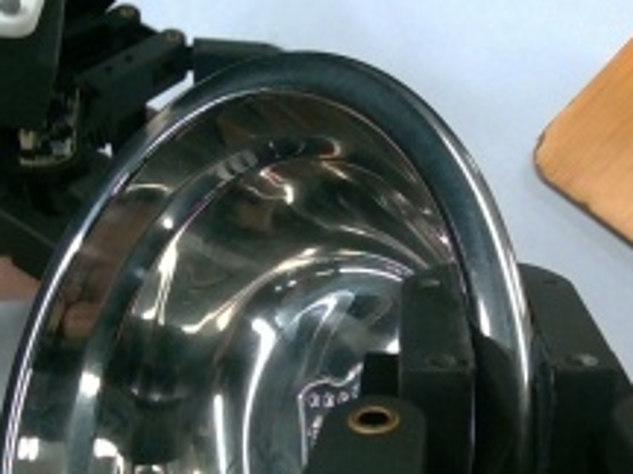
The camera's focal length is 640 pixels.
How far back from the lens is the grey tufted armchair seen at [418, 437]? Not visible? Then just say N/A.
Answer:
N/A
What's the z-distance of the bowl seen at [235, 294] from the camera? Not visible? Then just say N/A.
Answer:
18.8 cm.
